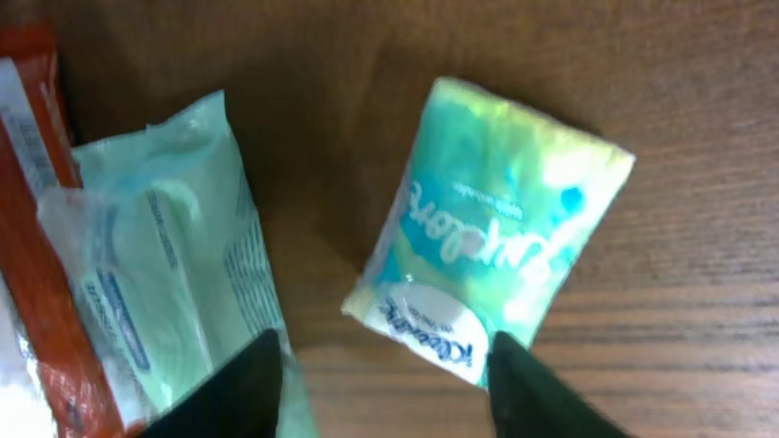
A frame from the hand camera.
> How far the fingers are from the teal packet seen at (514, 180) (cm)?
5.0 centimeters
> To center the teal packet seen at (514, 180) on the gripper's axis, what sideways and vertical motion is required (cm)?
3.1 centimeters right, then 3.0 centimeters up
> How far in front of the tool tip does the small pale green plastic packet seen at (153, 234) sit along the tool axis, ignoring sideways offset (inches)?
1.3 inches
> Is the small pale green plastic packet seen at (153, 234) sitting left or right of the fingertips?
left
